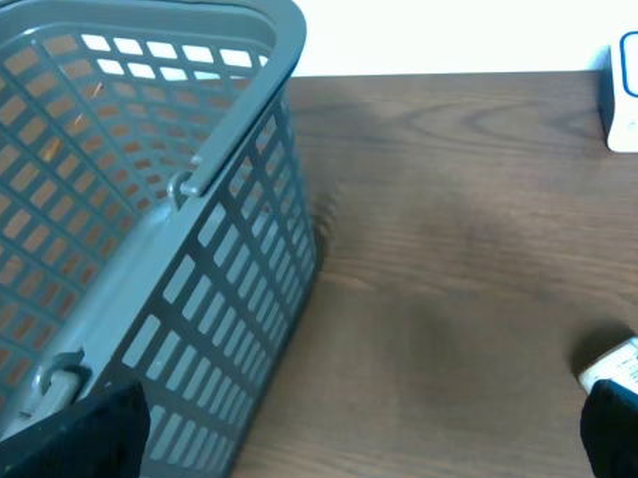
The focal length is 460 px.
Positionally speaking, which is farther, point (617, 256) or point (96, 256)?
point (96, 256)

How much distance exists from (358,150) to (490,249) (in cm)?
21.7

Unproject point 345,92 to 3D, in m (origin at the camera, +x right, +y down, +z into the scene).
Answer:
(0.040, -0.211, 0.664)

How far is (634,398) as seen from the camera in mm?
79

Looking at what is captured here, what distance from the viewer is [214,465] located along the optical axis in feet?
1.22

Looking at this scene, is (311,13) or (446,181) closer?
(446,181)

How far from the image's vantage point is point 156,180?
0.54 m

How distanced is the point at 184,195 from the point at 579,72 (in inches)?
22.93

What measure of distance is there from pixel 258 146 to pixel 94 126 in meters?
0.25

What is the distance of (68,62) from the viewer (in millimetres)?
420

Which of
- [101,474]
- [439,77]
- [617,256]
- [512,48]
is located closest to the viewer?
[101,474]

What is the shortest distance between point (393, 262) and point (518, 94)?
0.30 meters

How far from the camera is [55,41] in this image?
40.9 centimetres

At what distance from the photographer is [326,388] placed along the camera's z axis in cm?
43.7

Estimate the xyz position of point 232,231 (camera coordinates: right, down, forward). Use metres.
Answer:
(-0.052, -0.005, 0.288)

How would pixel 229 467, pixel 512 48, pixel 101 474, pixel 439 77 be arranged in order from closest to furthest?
pixel 101 474, pixel 229 467, pixel 512 48, pixel 439 77

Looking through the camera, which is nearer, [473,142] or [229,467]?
[229,467]

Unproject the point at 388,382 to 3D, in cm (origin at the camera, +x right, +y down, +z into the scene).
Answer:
(6.6, 13.5, 42.6)

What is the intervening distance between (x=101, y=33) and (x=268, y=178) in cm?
19.9

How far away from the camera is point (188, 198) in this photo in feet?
0.75

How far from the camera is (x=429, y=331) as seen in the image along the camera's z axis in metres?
0.44

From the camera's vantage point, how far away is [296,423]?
426 mm

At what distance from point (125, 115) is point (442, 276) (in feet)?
1.16
